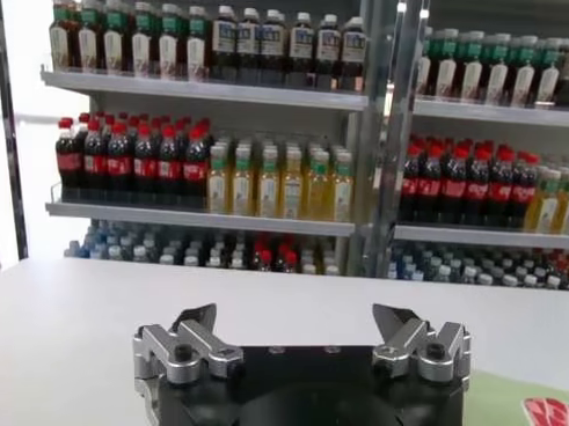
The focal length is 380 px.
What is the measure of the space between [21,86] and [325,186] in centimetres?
139.9

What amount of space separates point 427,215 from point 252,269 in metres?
0.550

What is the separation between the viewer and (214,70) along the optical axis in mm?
1055

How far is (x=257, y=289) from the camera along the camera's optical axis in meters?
0.531

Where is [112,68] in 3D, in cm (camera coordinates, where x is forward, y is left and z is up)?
(103.2, 46.9, 39.3)

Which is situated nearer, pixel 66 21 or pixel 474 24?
pixel 66 21

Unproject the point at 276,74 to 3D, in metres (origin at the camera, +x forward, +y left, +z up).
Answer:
(1.055, 0.023, 0.379)

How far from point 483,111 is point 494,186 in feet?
0.730

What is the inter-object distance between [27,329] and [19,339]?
0.019 meters

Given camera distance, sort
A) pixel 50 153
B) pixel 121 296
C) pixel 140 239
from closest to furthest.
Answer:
1. pixel 121 296
2. pixel 140 239
3. pixel 50 153

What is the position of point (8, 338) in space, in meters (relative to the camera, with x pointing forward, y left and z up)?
(0.382, 0.286, -0.130)

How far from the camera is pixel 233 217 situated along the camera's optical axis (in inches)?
42.97

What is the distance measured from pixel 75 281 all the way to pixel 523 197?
1182mm

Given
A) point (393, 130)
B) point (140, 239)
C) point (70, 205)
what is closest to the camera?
point (393, 130)

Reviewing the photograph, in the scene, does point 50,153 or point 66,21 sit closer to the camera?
point 66,21

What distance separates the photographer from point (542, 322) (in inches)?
20.23

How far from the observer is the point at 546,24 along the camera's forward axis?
1.330 m

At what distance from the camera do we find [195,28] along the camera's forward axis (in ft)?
3.351

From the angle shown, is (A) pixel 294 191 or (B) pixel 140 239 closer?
(A) pixel 294 191

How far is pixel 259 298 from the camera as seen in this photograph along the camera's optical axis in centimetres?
51.0

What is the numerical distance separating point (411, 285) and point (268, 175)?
60.4 centimetres

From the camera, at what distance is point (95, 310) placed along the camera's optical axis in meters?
0.446

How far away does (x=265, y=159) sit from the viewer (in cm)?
109.0
